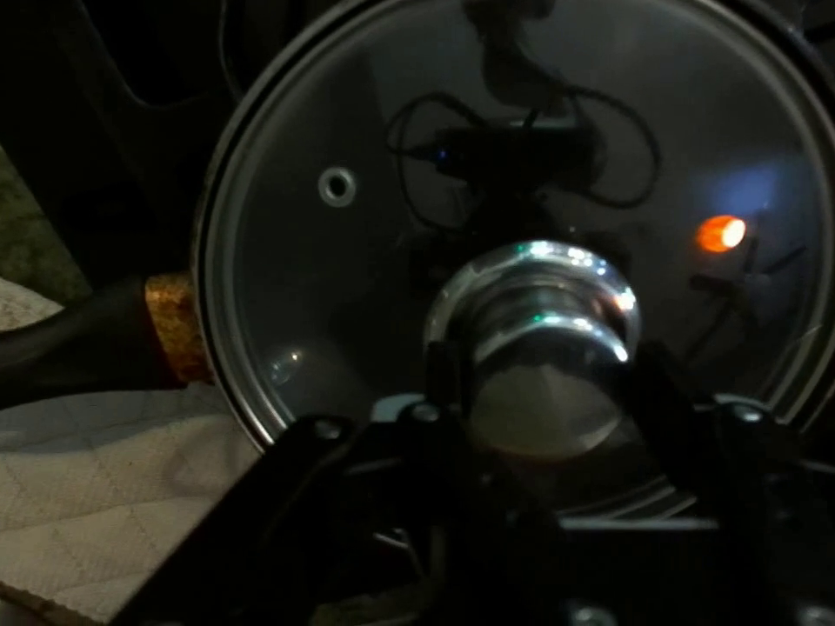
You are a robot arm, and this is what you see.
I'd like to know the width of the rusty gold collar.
around 13 mm

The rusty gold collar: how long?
around 35 mm

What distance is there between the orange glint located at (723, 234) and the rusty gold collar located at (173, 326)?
around 165 mm

